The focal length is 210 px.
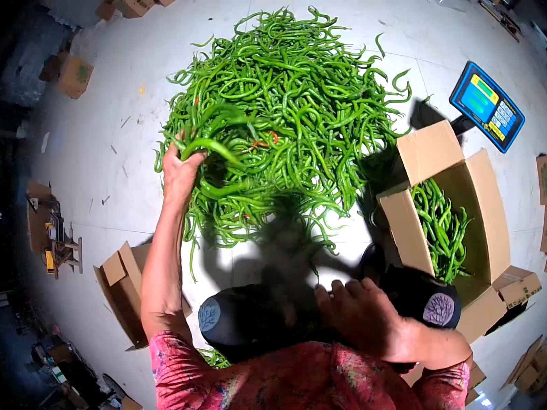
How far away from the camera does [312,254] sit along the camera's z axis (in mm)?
691

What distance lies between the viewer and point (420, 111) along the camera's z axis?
65.2cm

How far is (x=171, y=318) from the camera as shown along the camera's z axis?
0.293 meters

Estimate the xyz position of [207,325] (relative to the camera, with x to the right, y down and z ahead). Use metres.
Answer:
(-0.115, 0.205, 0.303)

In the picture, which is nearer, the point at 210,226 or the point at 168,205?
the point at 168,205

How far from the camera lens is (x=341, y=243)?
68.9 cm

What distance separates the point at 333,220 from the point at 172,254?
1.749 ft

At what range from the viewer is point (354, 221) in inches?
27.46

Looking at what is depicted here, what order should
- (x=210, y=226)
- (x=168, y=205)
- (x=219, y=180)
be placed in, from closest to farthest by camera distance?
1. (x=168, y=205)
2. (x=219, y=180)
3. (x=210, y=226)

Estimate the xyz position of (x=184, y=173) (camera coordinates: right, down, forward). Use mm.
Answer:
(-152, -54, 333)

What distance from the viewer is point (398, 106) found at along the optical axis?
0.658 metres

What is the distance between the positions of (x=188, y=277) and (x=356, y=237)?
2.192 feet

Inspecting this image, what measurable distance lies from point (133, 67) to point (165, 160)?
114.3cm

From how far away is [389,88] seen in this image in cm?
66.2

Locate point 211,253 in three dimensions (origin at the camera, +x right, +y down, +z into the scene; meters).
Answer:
(-0.240, 0.186, 0.774)

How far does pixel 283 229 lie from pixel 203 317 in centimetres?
41.8

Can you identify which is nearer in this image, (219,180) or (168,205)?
(168,205)

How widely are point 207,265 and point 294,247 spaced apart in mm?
352

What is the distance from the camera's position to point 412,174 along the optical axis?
1.129 ft

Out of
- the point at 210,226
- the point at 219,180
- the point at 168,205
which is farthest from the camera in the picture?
the point at 210,226

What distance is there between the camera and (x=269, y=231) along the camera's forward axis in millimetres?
697

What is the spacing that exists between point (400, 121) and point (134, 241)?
51.71 inches
